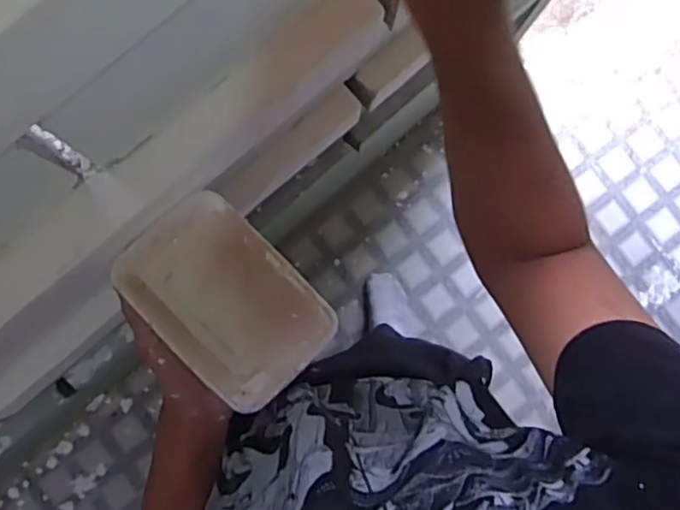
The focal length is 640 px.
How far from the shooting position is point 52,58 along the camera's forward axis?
28.4 centimetres

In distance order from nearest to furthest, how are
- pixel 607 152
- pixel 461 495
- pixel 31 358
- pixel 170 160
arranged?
pixel 461 495
pixel 170 160
pixel 31 358
pixel 607 152

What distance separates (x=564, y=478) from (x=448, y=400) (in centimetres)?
20.5

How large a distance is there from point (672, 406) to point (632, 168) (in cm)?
153.3

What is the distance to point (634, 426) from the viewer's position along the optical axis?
310 millimetres

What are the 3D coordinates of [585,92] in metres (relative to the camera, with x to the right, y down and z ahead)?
(0.648, -0.428, 1.703)

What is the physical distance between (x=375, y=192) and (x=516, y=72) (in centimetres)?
124.4

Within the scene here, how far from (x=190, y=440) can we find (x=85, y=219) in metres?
0.20

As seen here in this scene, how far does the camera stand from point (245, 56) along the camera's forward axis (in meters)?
0.52

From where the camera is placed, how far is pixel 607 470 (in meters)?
0.30

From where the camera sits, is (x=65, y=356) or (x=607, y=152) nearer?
(x=65, y=356)

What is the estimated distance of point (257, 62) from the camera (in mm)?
527

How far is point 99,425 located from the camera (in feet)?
4.88

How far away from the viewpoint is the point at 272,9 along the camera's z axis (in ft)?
1.66

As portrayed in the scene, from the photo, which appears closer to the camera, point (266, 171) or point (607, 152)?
point (266, 171)

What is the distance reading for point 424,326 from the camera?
1595 millimetres

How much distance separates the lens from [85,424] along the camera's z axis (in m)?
1.49

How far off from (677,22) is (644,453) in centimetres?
177.5

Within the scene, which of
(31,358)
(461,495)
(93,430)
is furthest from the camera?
(93,430)

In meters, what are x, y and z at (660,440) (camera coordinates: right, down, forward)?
(0.147, 0.085, 0.296)

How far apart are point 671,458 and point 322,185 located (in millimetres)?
1313

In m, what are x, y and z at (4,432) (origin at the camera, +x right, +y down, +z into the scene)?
(-0.507, 0.268, 0.976)

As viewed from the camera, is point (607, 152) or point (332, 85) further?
point (607, 152)
